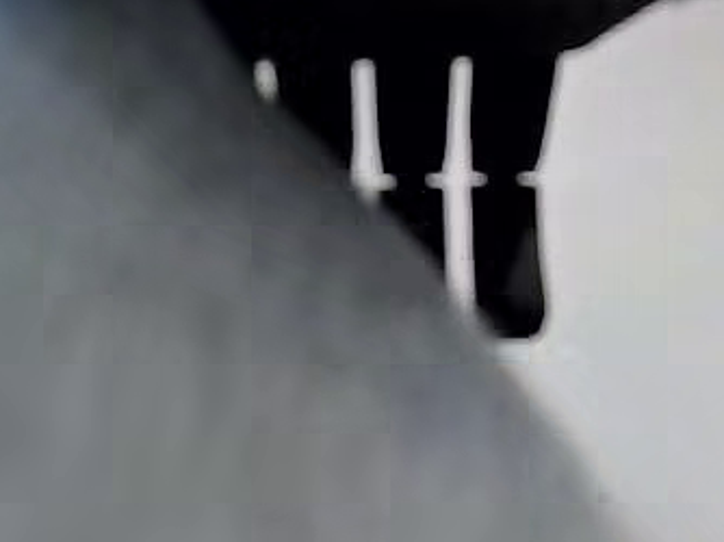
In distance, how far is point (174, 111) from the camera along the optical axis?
67 millimetres

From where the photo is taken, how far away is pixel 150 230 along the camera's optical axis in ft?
0.217

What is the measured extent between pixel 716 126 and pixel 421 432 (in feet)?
1.383

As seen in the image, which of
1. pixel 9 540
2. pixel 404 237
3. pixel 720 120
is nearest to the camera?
pixel 9 540

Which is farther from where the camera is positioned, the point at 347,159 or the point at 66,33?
the point at 347,159

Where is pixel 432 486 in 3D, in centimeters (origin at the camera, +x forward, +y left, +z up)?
(6.4, -0.7, -2.0)

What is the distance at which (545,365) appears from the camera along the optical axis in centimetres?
47.9

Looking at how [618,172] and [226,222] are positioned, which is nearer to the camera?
[226,222]

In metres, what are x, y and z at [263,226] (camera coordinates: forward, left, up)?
(0.072, 0.011, 0.005)

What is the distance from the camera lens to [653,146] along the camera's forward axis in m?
0.426

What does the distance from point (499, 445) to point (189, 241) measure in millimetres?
38

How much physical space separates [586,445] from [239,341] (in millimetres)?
446

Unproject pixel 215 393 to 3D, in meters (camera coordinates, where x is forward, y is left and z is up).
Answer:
(0.066, 0.014, -0.012)

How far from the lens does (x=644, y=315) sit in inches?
17.41

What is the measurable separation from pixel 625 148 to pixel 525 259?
1.228 ft

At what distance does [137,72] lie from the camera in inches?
2.53

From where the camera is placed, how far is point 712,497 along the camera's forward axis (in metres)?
0.406

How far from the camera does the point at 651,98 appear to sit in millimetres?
421

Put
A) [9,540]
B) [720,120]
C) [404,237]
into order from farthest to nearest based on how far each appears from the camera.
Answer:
[720,120]
[404,237]
[9,540]

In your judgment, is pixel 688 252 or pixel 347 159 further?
pixel 688 252

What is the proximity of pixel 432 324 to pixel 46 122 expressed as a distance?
0.144 feet

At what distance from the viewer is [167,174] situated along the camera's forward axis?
0.068m
